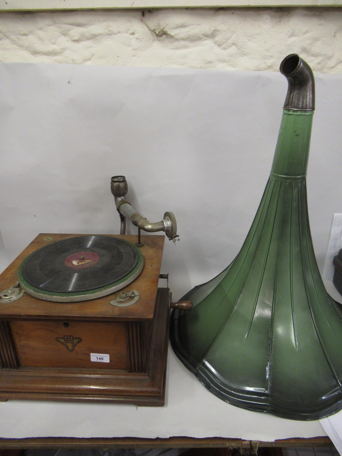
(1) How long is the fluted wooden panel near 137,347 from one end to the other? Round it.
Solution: About 10 cm
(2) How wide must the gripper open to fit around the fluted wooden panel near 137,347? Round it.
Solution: About 3 cm
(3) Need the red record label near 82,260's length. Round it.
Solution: About 8 cm
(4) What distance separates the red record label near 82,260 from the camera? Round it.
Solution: About 97 cm
